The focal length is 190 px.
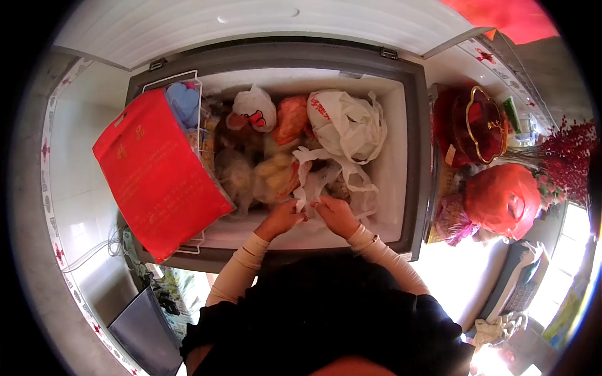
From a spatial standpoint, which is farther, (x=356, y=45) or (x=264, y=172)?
(x=264, y=172)

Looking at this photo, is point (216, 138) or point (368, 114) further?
point (216, 138)

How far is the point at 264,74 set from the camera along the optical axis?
409mm

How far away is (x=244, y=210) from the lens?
624 mm

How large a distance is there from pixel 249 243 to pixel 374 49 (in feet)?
1.71

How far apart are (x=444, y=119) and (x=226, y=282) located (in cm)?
92.5

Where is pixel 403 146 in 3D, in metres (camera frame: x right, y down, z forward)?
(0.241, -0.117, 0.445)

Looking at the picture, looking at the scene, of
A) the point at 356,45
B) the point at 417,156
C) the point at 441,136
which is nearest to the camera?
the point at 356,45

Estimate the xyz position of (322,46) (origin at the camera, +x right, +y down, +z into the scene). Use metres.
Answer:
(0.029, -0.321, 0.335)

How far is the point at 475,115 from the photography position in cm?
42.1

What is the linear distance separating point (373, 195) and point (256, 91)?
1.518 ft

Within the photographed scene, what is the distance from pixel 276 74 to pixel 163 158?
1.118 feet

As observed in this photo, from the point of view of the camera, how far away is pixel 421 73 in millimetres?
365

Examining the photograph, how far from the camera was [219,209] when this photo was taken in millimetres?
420

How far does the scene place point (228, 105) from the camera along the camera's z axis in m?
0.58

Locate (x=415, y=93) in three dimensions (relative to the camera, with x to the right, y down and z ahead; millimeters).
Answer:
(266, -249, 385)

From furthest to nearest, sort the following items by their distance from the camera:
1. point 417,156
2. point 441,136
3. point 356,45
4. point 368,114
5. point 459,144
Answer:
point 441,136
point 459,144
point 368,114
point 417,156
point 356,45

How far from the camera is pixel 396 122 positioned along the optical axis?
1.520 ft

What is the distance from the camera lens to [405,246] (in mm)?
459

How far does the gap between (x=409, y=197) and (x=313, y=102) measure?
353 millimetres

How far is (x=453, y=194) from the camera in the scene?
58.3 centimetres

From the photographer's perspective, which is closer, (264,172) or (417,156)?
(417,156)

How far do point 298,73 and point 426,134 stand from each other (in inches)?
13.82
